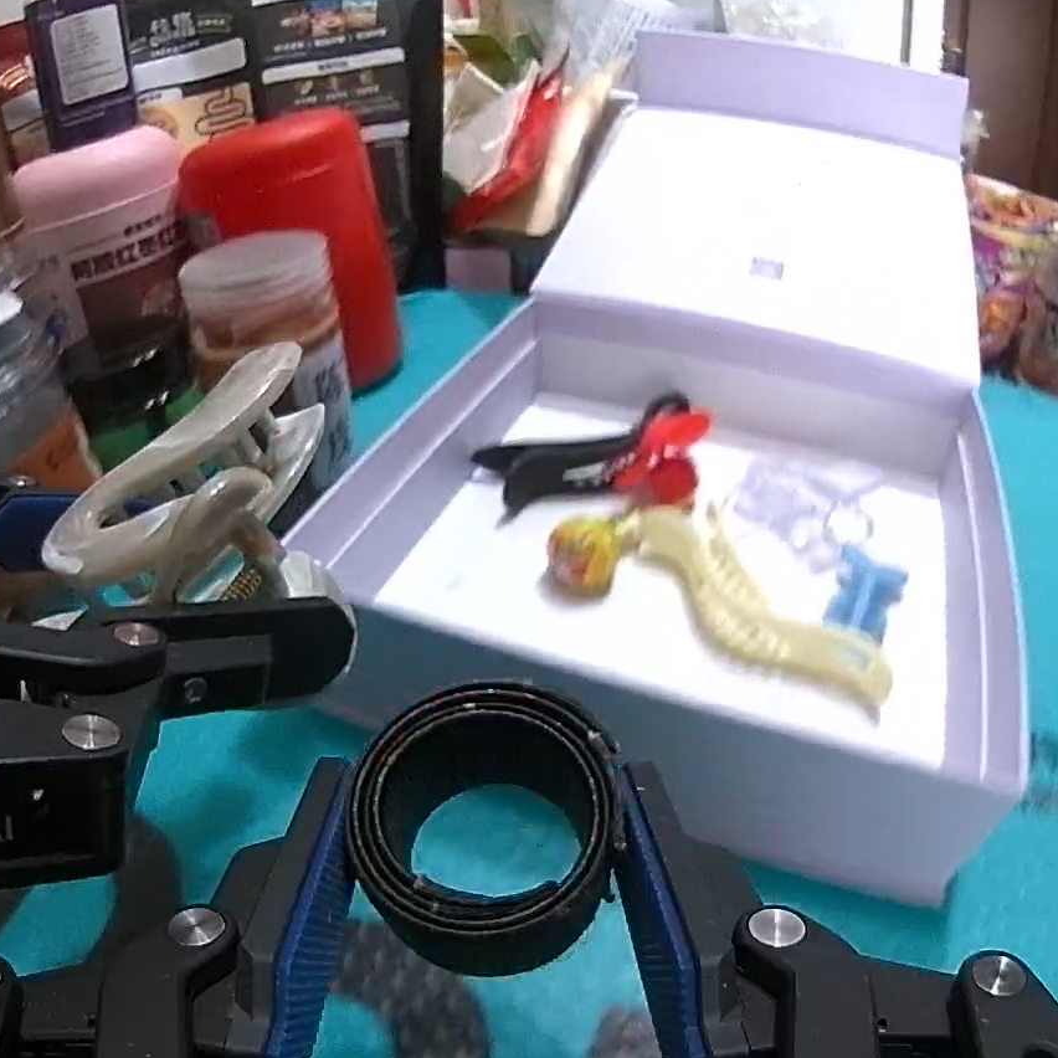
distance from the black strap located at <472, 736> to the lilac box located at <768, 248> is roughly 33 centimeters
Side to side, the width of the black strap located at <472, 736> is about 4 centimeters.
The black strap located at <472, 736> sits 12 centimeters from the camera.
